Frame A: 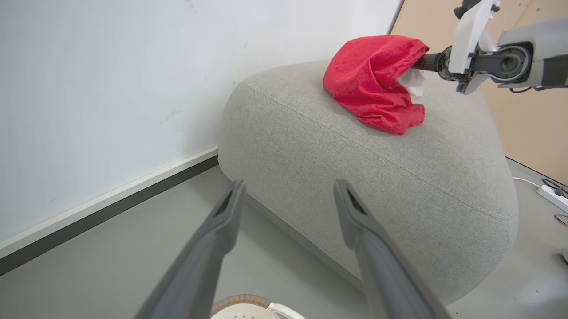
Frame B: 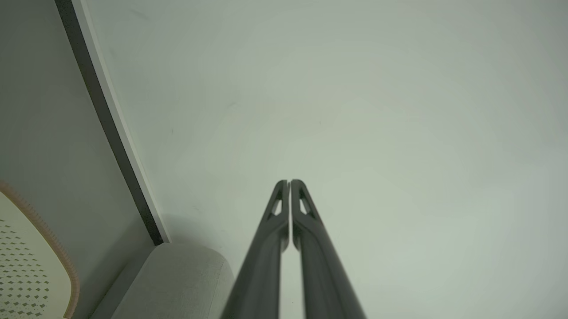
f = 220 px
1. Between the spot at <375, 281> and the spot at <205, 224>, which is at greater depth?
spot at <375, 281>
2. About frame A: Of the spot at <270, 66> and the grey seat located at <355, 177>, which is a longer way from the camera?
spot at <270, 66>
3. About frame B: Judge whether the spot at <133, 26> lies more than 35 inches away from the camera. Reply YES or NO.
NO
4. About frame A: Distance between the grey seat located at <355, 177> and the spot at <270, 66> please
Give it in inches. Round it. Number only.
20
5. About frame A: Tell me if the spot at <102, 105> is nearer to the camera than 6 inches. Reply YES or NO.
NO
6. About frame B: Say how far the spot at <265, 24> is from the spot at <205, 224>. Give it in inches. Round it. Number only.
26
